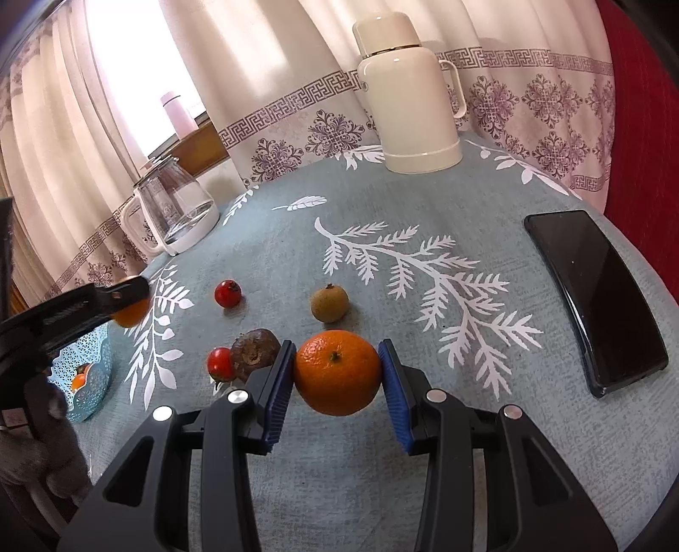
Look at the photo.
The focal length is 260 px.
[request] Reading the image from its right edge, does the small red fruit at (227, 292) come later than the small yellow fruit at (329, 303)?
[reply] yes
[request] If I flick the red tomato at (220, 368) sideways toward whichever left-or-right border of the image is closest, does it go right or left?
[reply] left
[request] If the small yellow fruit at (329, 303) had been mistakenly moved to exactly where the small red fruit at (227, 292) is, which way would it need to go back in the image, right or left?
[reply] right
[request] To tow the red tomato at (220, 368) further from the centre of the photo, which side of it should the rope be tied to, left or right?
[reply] left
